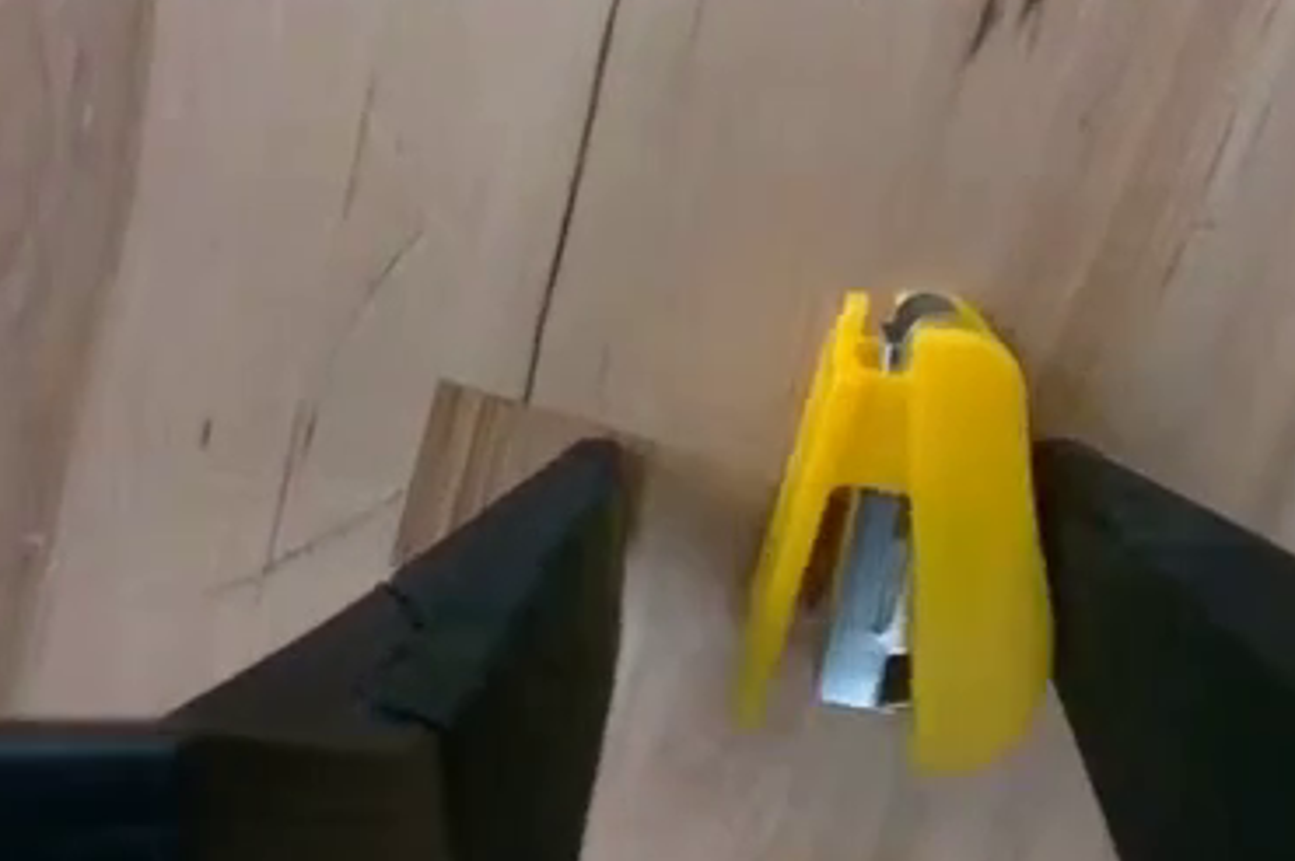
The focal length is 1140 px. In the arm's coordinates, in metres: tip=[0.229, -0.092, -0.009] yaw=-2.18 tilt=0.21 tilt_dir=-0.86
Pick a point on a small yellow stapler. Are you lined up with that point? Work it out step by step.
Small yellow stapler: at (915, 530)
Spot straight below the gripper: (823, 508)
Error right in the image ≈ 0.003 m
Error up in the image ≈ 0.006 m
Image right, in the arm's axes = (cos(yaw), sin(yaw)) = (cos(-2.18), sin(-2.18)) = (-0.572, -0.820)
Image up, in the arm's axes = (-sin(yaw), cos(yaw)) = (0.820, -0.572)
Move = error right × image right + error up × image up = 0.003 × (-0.572, -0.820) + 0.006 × (0.820, -0.572) = (0.003, -0.006) m
Target = tip + move = (0.229, -0.092) + (0.003, -0.006) = (0.232, -0.098) m
Distance to move = √(0.003² + (-0.006)²) = 0.007 m
Lined up (within 0.02 m)? 0.007 < 0.02, so yes
